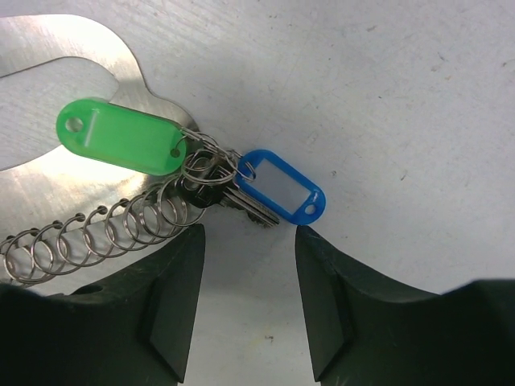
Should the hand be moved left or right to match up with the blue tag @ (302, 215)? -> Right
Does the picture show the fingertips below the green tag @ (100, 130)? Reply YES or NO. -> YES
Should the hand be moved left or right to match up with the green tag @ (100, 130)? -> Left
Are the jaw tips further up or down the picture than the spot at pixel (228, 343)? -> Up
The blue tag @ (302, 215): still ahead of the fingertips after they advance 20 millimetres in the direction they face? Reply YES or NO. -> NO
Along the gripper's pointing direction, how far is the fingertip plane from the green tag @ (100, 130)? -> 14 millimetres
